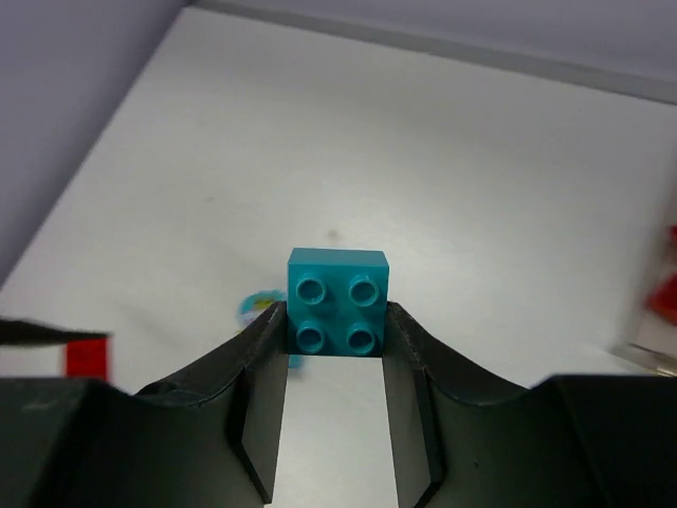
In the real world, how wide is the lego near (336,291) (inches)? 1.2 inches
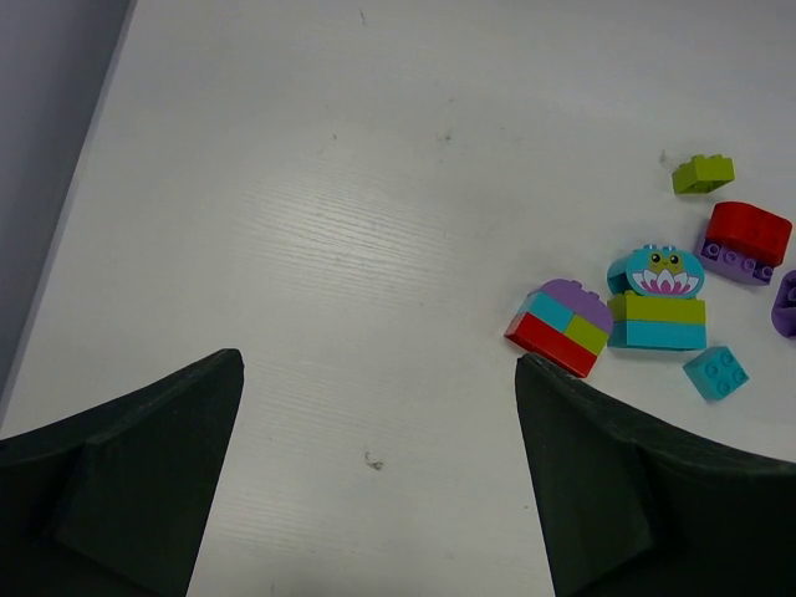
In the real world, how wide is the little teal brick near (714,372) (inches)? 1.4 inches
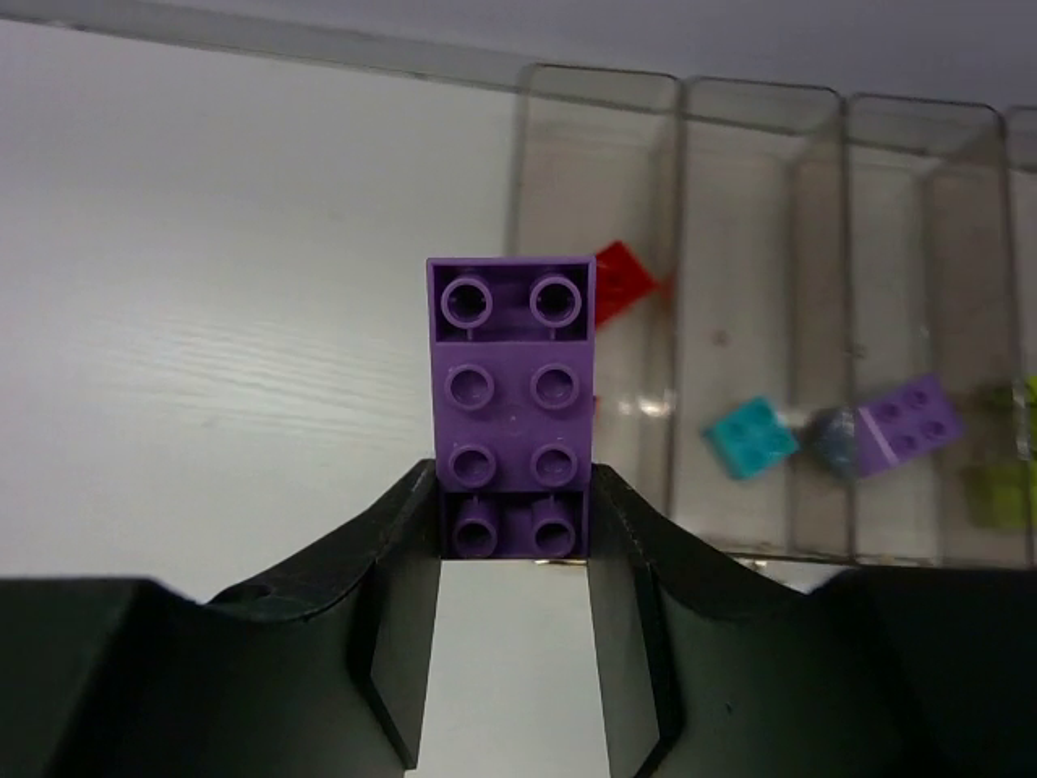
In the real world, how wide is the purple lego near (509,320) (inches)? 1.3 inches
